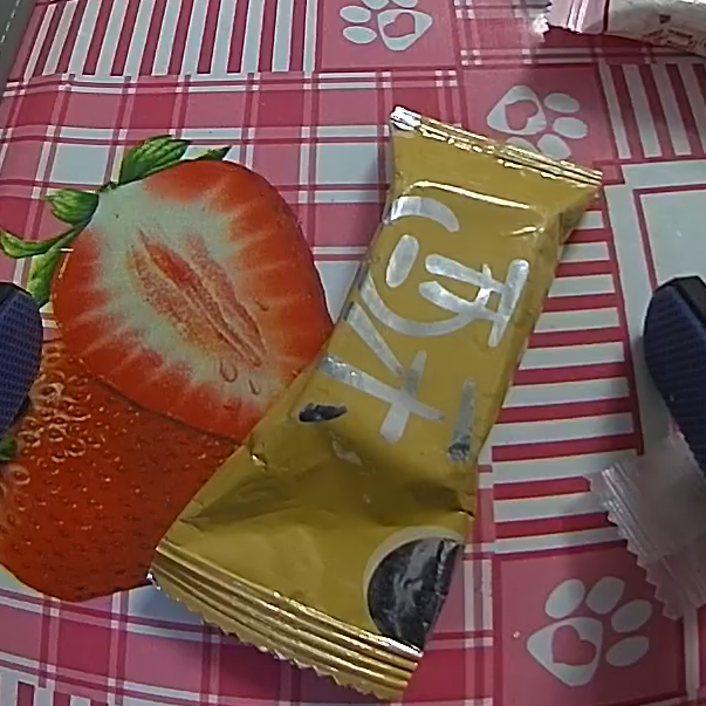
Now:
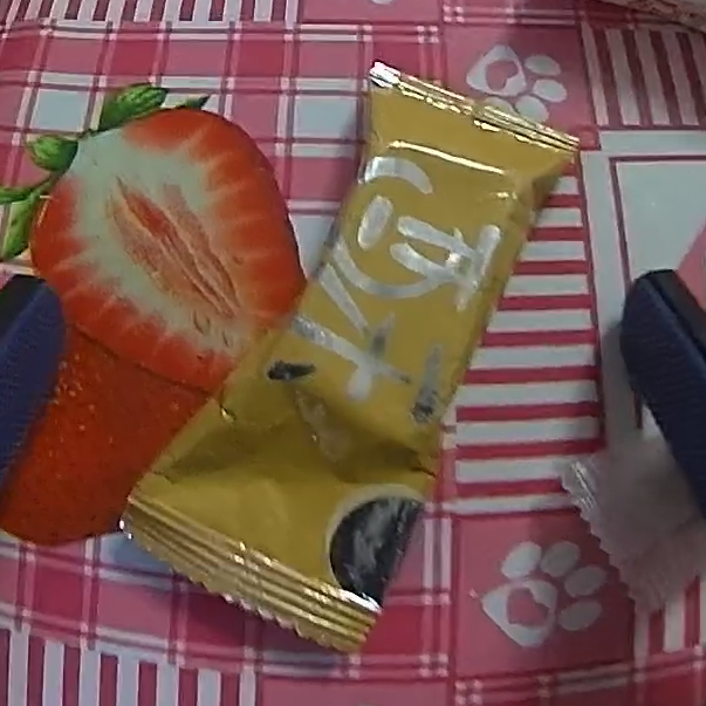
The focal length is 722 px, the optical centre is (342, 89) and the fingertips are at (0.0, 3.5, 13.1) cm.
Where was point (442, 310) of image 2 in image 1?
[473, 347]
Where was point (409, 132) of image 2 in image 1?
[432, 172]
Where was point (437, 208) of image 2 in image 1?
[464, 245]
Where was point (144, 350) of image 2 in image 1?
[170, 400]
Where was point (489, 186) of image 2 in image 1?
[516, 222]
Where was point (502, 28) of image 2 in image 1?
[520, 69]
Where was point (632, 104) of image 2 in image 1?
[653, 136]
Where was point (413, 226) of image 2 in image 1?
[441, 264]
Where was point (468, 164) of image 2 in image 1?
[494, 201]
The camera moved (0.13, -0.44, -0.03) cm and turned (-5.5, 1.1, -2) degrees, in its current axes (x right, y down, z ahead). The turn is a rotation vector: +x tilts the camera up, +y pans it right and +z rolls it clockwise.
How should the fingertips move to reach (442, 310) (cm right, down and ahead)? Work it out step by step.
Match in image 1: (473, 347)
Lens distortion: too large to triangulate
Depth by eye ~ 10.4 cm
Right of the camera = (x - centre x) * depth / focal length = (442 - 342) * 10.4 / 722 = 1.4 cm
Down from the camera = (y - centre y) * depth / focal length = (310 - 89) * 10.4 / 722 = 3.2 cm
Offset = (right, down, depth) - fingertips = (1.4, 3.2, 10.4) - (0.0, 3.5, 13.1) = (1.4, -0.3, -2.7) cm
Between the fingers? maybe
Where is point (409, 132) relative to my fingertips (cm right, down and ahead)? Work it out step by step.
Match in image 1: (432, 172)
Lens distortion: small
Without the rotation = (432, 172) rotated by (5.5, -1.1, 2) degrees = (416, 105)
Disparity in y = 105 - 132 = -27 px
Pixels from centre = 105 - 89 = 16 px
Depth = (focal length * move down - pixels from centre * move ahead) / disparity = (722 * (-0.44) - 16 * (-0.03)) / (-27) = (-317.68 - (-0.48)) / (-27) = -317.2 / (-27) = 11.7 cm
Right of the camera = (x - centre x) * depth / focal length = (409 - 342) * 11.7 / 722 = 1.1 cm
Down from the camera = (y - centre y) * depth / focal length = (132 - 89) * 11.7 / 722 = 0.7 cm
Offset = (right, down, depth) - fingertips = (1.1, 0.7, 11.7) - (0.0, 3.5, 13.1) = (1.1, -2.8, -1.4) cm
Between the fingers? no
